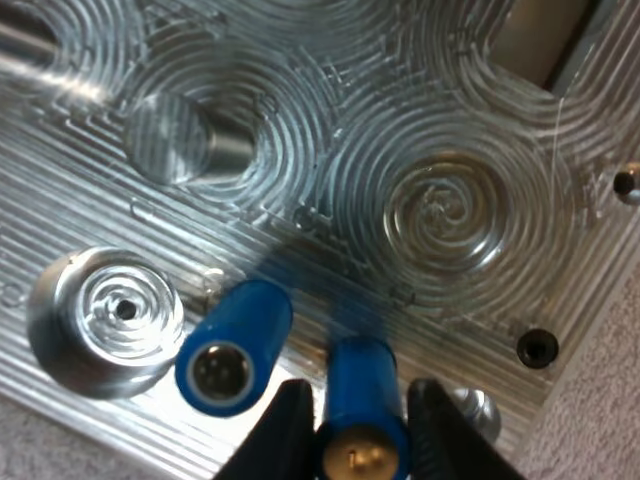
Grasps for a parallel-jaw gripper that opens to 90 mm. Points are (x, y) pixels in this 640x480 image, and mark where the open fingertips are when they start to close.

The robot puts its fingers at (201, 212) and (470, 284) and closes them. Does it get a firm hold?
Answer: No

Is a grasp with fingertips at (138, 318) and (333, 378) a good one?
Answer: Yes

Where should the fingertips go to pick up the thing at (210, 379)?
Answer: [[166, 287], [320, 366]]

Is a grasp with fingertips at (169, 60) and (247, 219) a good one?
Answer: Yes

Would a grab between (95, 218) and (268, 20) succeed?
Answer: Yes

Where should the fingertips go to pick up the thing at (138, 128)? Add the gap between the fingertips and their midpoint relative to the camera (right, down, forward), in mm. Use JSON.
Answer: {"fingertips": [[121, 143], [288, 142]], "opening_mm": 38, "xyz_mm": [-28, -24, 140]}

